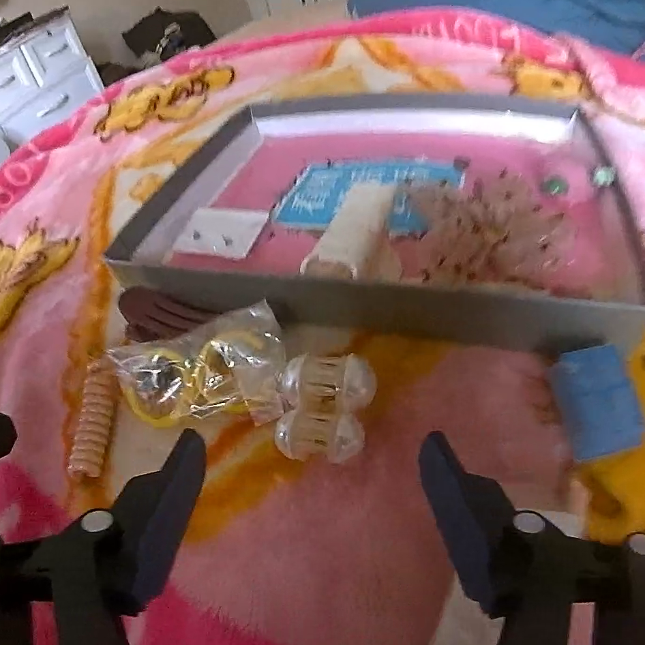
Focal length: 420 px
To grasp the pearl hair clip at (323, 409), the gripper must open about 2.9 cm.
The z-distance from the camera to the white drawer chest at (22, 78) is 97.2 cm.
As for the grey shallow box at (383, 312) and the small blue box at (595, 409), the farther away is the grey shallow box.
